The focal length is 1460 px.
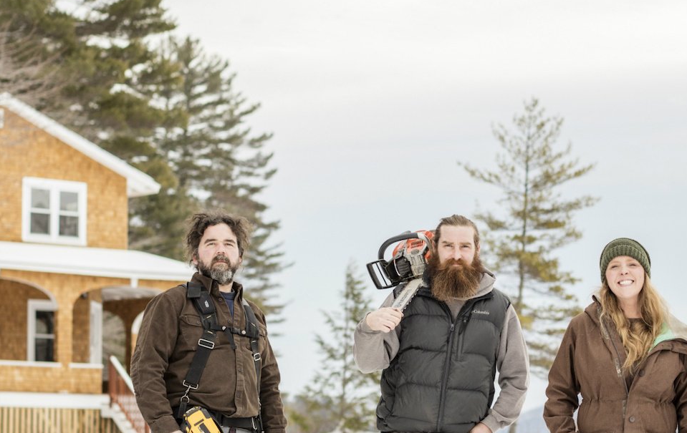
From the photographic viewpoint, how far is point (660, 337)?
6.42 m

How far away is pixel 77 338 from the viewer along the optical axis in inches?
1174

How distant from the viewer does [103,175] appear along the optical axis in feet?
98.0

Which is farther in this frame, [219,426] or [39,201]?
[39,201]

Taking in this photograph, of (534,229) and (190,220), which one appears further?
(534,229)

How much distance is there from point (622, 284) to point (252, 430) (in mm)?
1870

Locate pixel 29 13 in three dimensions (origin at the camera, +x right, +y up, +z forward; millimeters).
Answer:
(-8310, 5344, 39492)

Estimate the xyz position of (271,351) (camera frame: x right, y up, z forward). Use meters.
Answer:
(-0.36, -0.67, 7.23)

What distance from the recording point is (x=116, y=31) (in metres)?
43.3

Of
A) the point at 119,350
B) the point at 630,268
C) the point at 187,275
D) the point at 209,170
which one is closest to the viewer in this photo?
the point at 630,268

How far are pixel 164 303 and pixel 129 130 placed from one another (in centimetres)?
3699

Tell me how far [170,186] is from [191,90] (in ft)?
43.1

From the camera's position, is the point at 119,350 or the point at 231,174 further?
the point at 231,174

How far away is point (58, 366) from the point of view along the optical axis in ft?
87.8

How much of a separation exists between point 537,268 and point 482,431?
3431 cm

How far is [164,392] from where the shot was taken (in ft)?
21.6

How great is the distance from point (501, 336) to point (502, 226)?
35.1 m

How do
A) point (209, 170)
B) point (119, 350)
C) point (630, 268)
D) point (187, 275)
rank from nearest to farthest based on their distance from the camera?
point (630, 268)
point (187, 275)
point (119, 350)
point (209, 170)

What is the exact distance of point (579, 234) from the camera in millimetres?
41322

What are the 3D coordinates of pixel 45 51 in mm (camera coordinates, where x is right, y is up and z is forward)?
(-7965, 4409, 39856)

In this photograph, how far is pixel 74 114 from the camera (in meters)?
40.7

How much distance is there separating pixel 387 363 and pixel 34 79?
2547 centimetres

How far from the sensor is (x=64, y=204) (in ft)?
96.2
